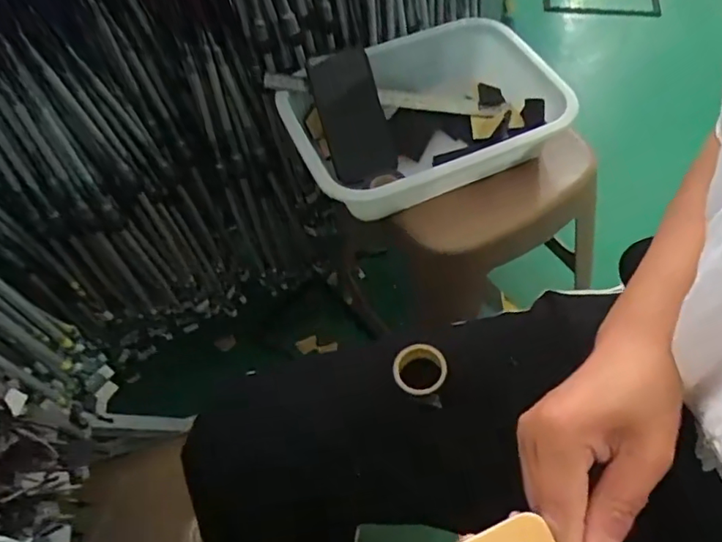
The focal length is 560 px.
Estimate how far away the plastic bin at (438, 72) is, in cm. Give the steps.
Edges: (306, 168), (553, 68)
True span ≈ 34.2 cm
Span in pixels = √((553 − 306)² + (168 − 68)²) = 266 px
Depth = focal length × true span / span in pixels = 560 × 34.2 / 266 = 72.0 cm
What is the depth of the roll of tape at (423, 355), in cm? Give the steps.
Edges: (392, 369), (448, 369)
True span ≈ 4.0 cm
Span in pixels = 448 − 392 = 56 px
Depth = focal length × true span / span in pixels = 560 × 4.0 / 56 = 40.0 cm
